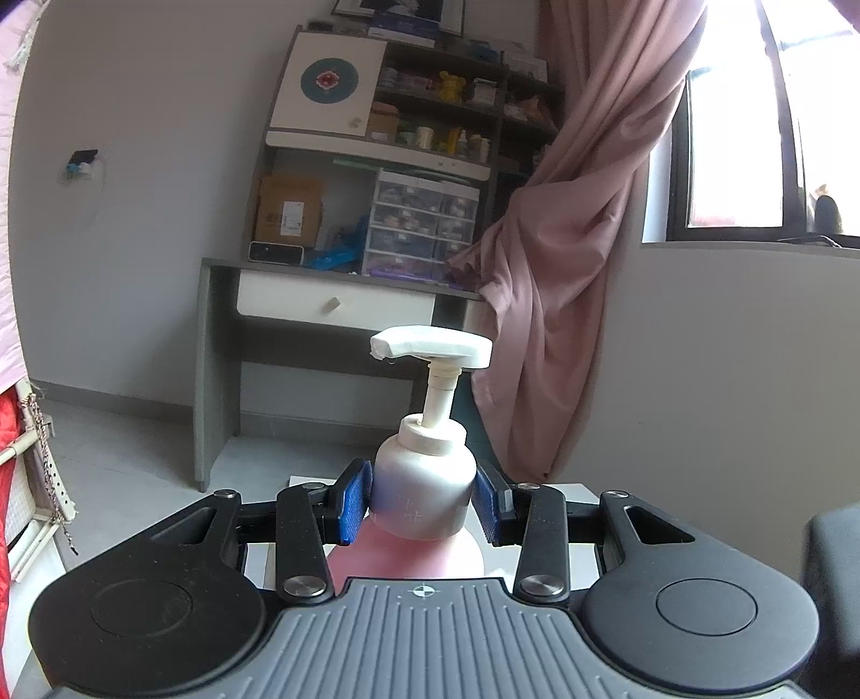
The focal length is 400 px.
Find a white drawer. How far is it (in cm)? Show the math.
Pixel: (285, 297)
Opposite edges: (333, 325), (338, 280)
Apparent size = √((338 - 333)² + (325 - 280)²) = 45 px
Real size ≈ 12.8 cm
Distance = focal length × real size / apparent size = 400 × 12.8 / 45 = 113.8 cm
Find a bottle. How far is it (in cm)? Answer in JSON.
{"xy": [413, 535], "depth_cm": 12.8}
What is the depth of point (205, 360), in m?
1.09
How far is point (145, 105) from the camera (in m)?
1.24
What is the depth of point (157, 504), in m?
1.01
